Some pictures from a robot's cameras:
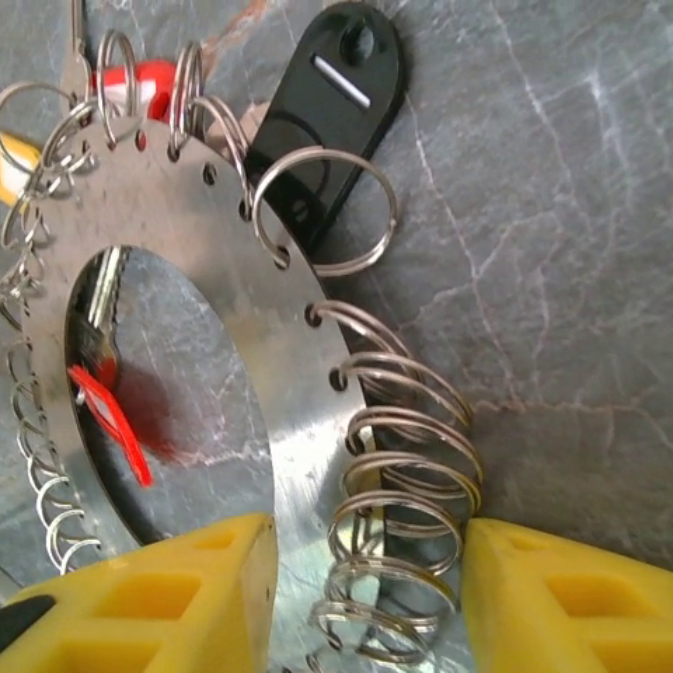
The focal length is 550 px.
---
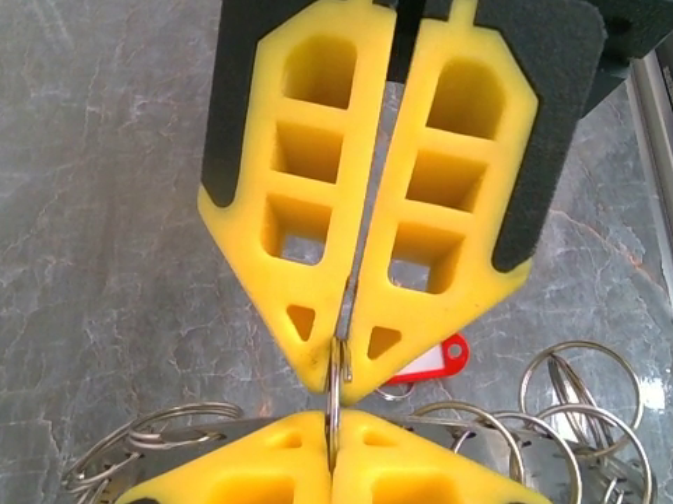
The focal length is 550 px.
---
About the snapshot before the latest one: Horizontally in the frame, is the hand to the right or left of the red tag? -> right
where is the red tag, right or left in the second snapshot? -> right
